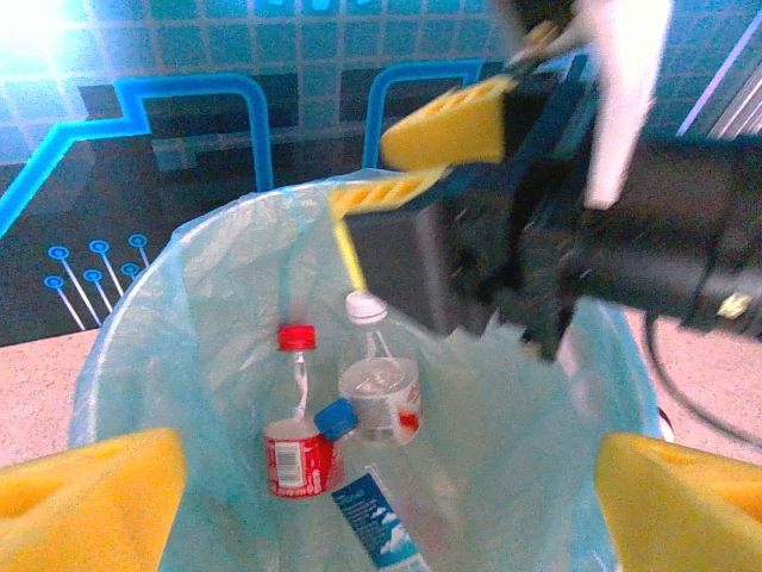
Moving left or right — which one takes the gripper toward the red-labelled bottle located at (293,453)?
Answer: left
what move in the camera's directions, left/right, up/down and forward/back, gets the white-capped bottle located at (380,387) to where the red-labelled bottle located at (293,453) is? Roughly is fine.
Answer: 6 cm to the left, then 4 cm down, then 3 cm back
